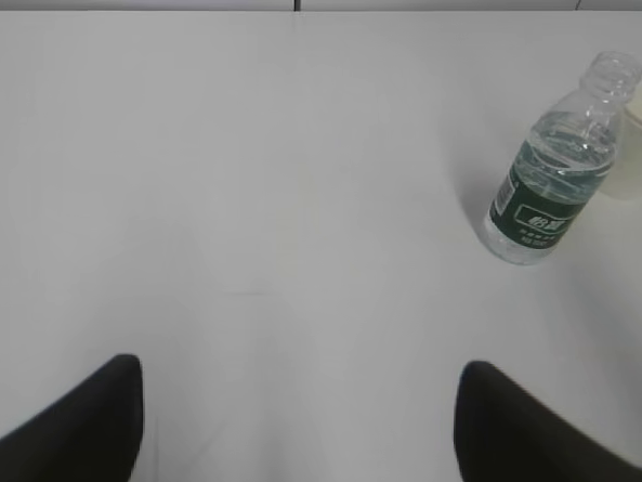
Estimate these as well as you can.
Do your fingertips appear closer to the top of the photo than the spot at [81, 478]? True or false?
true

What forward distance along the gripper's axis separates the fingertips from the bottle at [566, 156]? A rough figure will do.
about 25 centimetres

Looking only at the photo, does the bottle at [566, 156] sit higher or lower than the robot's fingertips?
higher

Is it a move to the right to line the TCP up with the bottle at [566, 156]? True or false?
true

